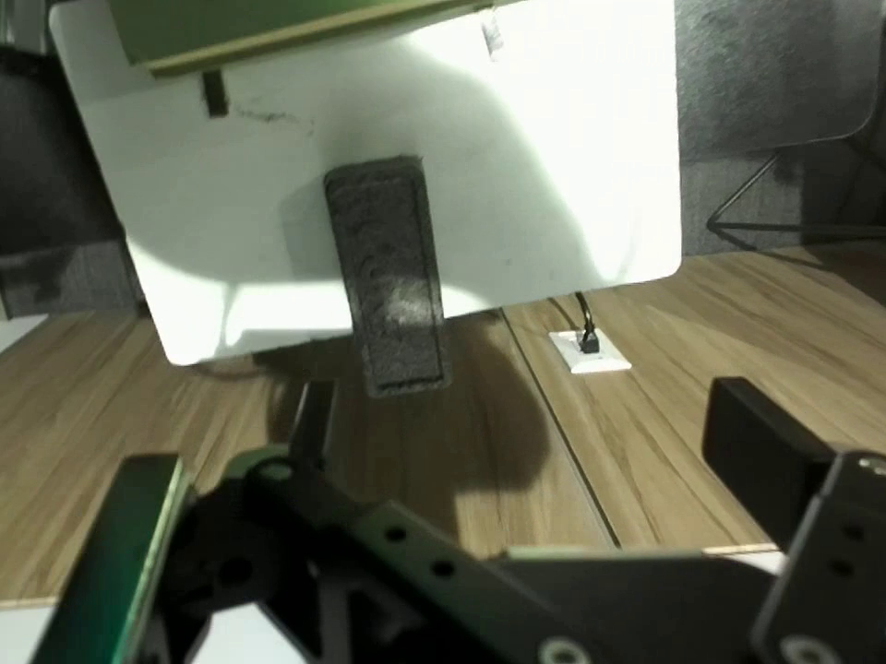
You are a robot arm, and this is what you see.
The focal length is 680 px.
Measured end to end, the eraser is approximately 12 centimeters.
The breadth of the eraser is about 5 centimeters.
In the real scene, the eraser at (x=387, y=277) and the small white desk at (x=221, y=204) are separated by 10 centimeters, point to point.
